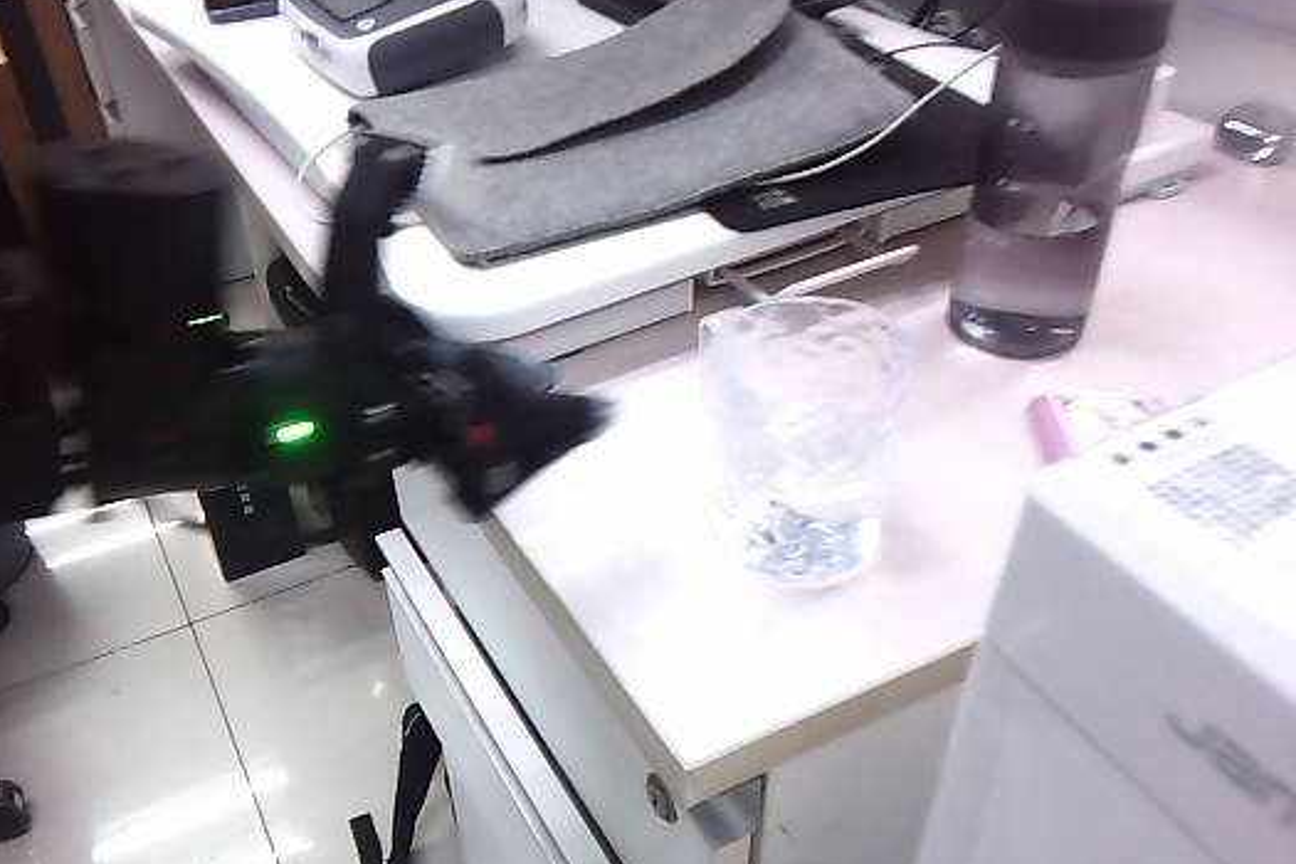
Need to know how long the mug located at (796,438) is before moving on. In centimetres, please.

12.4 cm

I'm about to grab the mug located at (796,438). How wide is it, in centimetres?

7.1 cm

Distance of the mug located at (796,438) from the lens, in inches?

17.1 in

